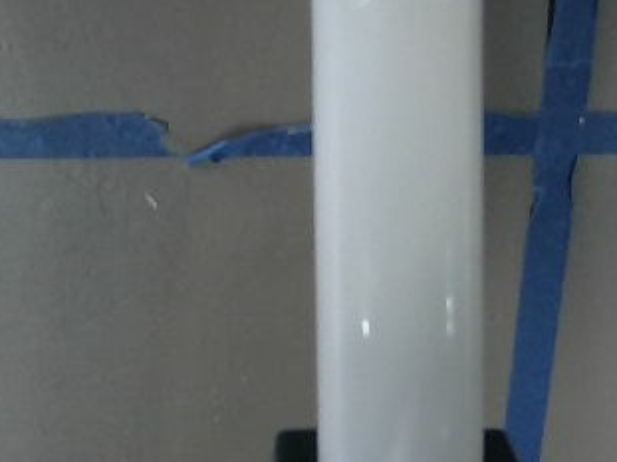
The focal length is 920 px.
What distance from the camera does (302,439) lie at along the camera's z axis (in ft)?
0.517

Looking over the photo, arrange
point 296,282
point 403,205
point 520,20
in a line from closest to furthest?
point 403,205, point 520,20, point 296,282

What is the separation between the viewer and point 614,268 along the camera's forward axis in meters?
0.209

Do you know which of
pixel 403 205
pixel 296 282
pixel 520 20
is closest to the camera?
pixel 403 205

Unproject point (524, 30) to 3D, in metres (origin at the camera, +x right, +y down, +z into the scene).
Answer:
(0.044, -0.041, 0.183)

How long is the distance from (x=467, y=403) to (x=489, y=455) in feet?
0.084

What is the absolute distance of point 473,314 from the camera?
126mm

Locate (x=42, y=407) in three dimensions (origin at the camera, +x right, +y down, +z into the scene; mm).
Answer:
(-62, 41, 219)

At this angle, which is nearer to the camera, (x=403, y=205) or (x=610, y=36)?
(x=403, y=205)

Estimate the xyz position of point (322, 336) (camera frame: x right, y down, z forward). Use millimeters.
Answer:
(2, 14, 127)

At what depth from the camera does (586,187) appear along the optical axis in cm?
19.9

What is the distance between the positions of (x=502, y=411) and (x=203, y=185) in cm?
9.3

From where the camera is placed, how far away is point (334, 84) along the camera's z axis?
0.391ft

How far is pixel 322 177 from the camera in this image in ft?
0.404

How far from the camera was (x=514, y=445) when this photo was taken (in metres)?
0.230

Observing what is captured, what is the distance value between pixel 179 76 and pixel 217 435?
0.090 meters

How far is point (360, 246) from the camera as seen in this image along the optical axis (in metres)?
0.121

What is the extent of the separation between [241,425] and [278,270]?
43mm

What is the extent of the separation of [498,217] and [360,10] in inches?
3.81

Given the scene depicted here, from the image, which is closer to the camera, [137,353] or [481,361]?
[481,361]

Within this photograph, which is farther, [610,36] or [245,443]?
[245,443]

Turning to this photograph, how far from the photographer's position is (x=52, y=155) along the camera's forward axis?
0.627ft

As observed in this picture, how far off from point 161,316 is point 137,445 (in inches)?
1.42
